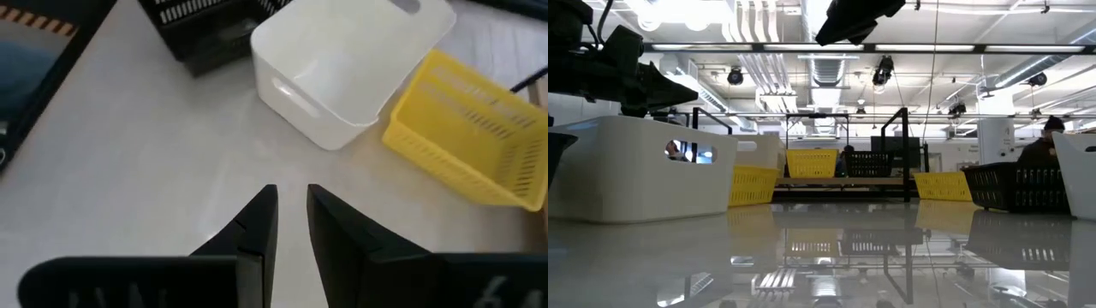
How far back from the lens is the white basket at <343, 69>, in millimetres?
348

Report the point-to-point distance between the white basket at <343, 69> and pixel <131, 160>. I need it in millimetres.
268

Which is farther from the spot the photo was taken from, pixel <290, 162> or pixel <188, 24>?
pixel <188, 24>

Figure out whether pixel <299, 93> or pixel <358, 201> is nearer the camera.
pixel <299, 93>

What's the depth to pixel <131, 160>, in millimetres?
284

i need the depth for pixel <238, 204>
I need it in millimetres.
279

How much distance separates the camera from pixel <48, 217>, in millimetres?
259

